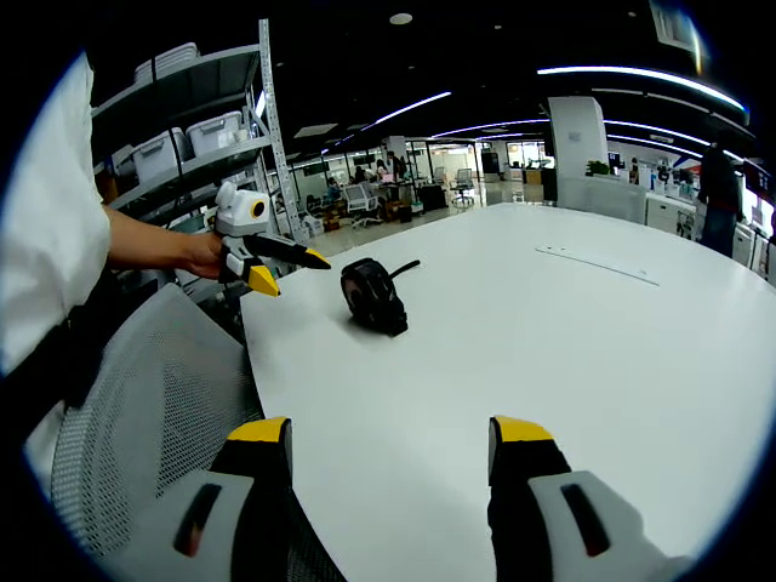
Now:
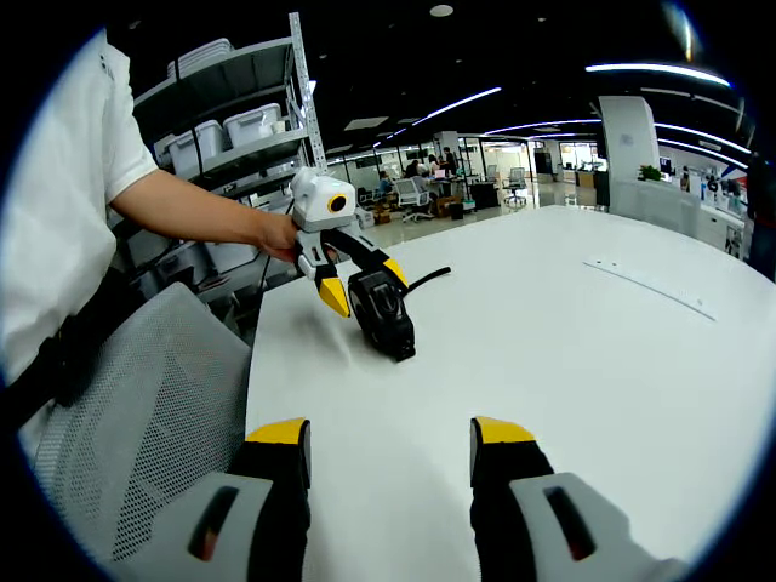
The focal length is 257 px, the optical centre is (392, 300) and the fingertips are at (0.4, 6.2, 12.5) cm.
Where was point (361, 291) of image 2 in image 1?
[360, 278]
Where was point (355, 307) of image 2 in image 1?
[350, 292]
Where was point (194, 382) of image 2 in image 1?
[202, 379]
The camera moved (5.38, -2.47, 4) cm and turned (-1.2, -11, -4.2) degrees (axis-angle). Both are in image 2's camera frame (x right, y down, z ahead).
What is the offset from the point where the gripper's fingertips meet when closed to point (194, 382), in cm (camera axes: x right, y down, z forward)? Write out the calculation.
In image 1: (202, 379)
Lens distortion: too large to triangulate
Depth ≈ 21.9 cm
Right of the camera ≈ -22.7 cm
Down from the camera ≈ 9.5 cm
From the fingertips = (right, down, depth) − fingertips = (-22.7, 9.5, 21.9) − (0.4, 6.2, 12.5) = (-23.1, 3.3, 9.4) cm
Between the fingers? no
